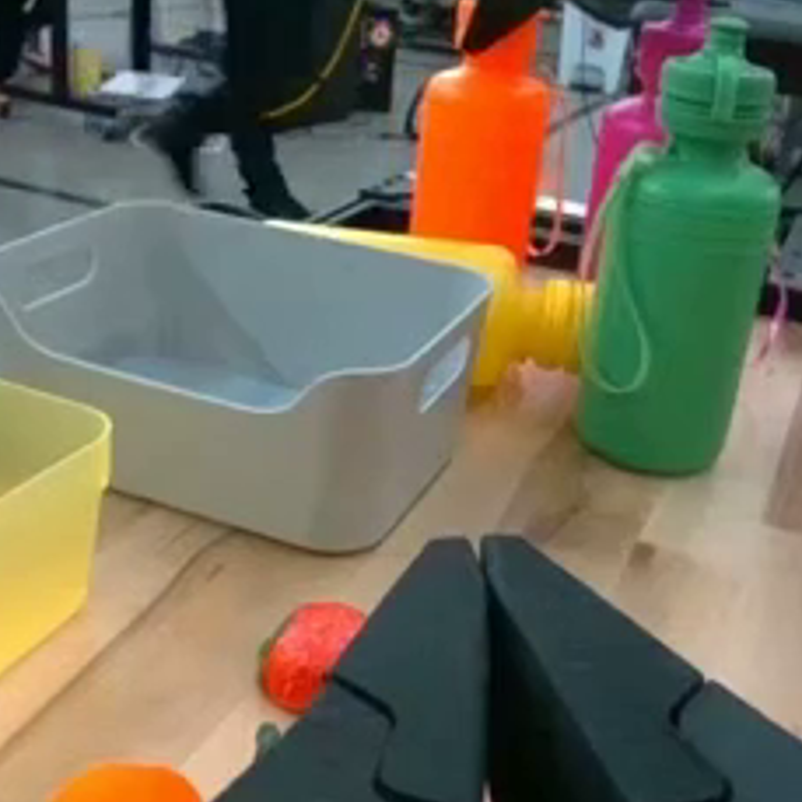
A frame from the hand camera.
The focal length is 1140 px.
Input: If someone accidentally deleted half the image and the green plastic squeeze bottle at [691, 225] vanished, which half went, left or right?
Output: Right.
Input: To slide the green plastic squeeze bottle at [691, 225] away from the centre of the photo, which side of it should I push, right or left?
Output: Left.
